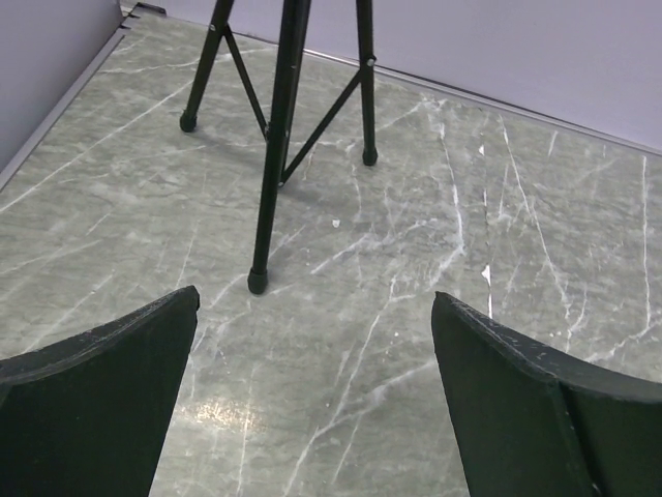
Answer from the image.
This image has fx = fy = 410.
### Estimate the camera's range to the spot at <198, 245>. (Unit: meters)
It's 0.399 meters away.

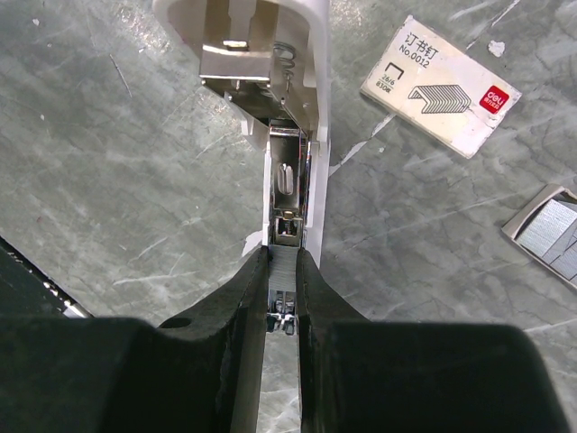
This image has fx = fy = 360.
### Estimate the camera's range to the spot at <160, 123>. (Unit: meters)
It's 0.175 meters away.

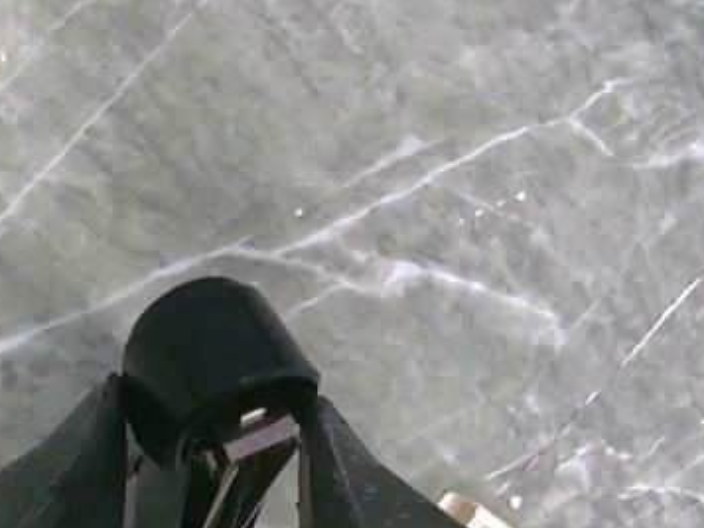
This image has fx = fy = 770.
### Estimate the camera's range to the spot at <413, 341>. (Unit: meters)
It's 0.284 meters away.

